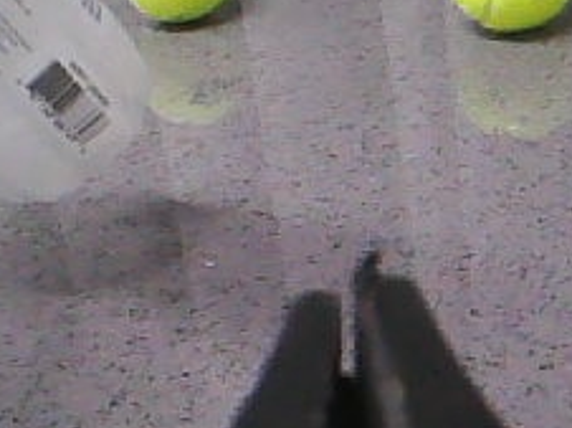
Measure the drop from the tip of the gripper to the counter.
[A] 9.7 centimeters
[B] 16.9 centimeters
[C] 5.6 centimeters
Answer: [B] 16.9 centimeters
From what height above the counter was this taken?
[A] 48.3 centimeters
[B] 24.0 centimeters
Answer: [B] 24.0 centimeters
